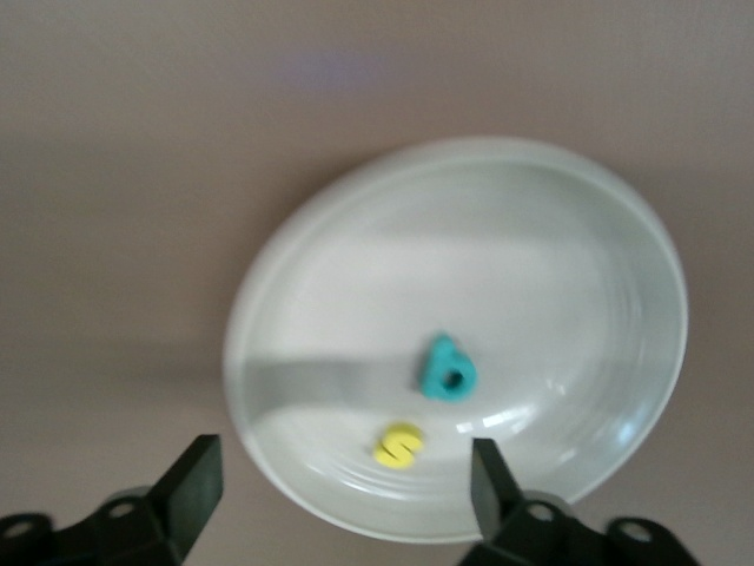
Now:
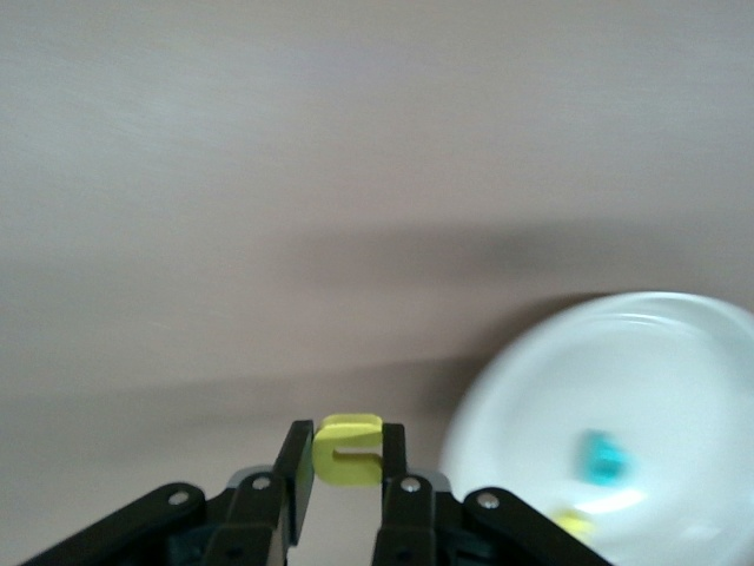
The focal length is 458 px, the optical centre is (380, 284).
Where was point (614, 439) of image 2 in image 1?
[457, 344]
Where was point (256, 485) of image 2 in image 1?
on the gripper
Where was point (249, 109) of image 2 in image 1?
out of view
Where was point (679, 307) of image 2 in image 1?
[548, 179]
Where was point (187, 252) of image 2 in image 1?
out of view
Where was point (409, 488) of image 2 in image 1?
on the gripper
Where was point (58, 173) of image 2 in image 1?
out of view
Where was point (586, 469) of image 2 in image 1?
[426, 379]
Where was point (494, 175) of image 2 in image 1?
out of view
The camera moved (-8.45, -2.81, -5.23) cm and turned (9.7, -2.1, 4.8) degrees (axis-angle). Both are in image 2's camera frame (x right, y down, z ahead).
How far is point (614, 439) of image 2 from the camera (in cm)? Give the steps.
Match in image 1: (457, 344)
Lens distortion: small
Corrected for the turn = (457, 344) rotated by (-9.7, 2.1, -4.8) degrees = (486, 418)
Parallax in x = 486 - 614 = -128 px
Pixels from centre = 486 - 380 = 106 px
Depth = (focal length * move right - pixels from centre * move ahead) / parallax = (458 * (-8.45) - 106 * (-5.23)) / (-128) = (-3870.1 - (-554.38)) / (-128) = -3315.72 / (-128) = 25.9 cm
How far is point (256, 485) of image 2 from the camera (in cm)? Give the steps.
Match in image 1: it moves with the camera, so can't triangulate
Depth: about 11.6 cm
